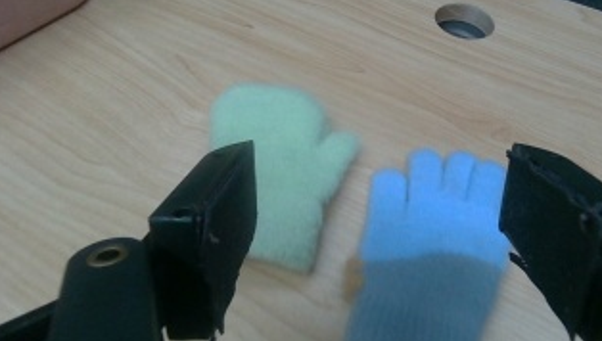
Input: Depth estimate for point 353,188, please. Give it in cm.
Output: Looks like 24.0 cm.
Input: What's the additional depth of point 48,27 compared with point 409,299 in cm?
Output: By about 14.1 cm.
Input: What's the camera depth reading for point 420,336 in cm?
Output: 17.6 cm or so.
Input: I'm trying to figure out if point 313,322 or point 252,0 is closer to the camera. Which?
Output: I'd say point 313,322.
